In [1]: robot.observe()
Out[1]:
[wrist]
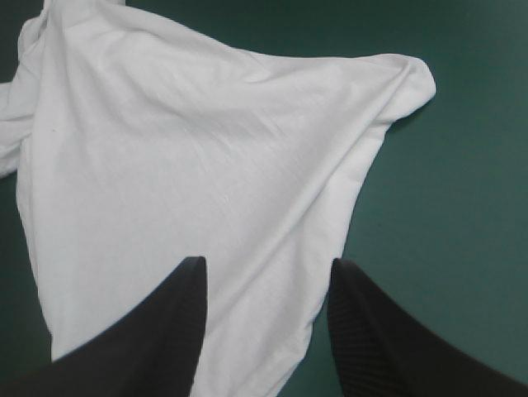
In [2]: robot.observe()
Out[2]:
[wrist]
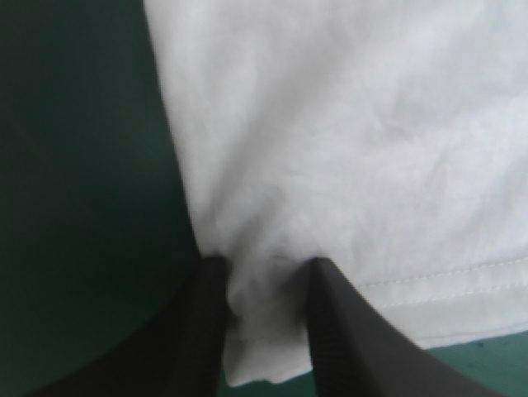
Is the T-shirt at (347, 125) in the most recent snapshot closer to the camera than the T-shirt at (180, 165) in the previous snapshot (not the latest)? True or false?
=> True
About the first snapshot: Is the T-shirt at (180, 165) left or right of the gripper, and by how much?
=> Left 0.086 meters
